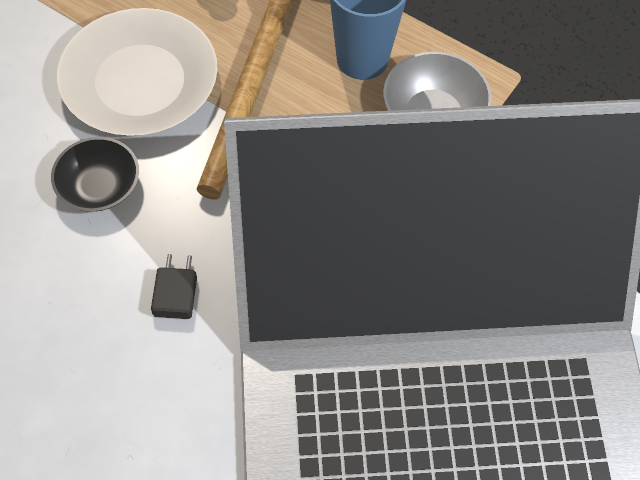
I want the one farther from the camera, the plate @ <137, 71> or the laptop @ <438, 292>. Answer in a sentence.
The farther one is the plate.

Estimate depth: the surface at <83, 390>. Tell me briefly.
35.4 inches.

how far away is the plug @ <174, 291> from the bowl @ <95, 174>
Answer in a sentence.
It comes to 6.4 inches.

